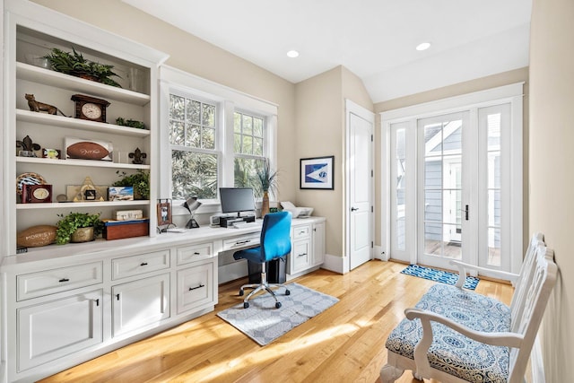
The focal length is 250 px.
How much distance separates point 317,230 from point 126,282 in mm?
2393

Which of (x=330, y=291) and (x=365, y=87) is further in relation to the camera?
(x=365, y=87)

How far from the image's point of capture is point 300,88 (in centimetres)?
413

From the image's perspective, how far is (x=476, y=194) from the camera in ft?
11.2

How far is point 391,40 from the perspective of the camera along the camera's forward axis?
119 inches

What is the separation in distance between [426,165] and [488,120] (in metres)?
0.92

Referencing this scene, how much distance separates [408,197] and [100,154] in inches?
158

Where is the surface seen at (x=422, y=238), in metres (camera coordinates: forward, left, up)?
(3.94, -2.13, -0.73)

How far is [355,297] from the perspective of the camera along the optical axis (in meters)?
2.84

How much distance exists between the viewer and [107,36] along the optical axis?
78.1 inches

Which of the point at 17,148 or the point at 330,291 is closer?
the point at 17,148

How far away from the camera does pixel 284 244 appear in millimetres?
2715

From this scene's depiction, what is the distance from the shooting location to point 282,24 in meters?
2.73

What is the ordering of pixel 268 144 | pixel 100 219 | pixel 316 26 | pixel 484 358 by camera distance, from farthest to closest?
pixel 268 144
pixel 316 26
pixel 100 219
pixel 484 358

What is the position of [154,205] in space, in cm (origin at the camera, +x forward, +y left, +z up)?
(229, 120, -13)

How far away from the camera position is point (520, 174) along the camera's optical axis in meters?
3.06

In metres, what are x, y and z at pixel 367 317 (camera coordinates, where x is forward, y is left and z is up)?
(2.41, -0.77, -1.21)

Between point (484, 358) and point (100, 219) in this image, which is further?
point (100, 219)

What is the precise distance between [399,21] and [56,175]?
3540mm

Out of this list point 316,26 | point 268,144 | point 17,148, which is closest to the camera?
point 17,148

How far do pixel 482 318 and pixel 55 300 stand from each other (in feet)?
8.83

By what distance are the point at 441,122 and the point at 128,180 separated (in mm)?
4114

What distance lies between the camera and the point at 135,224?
2.23 m
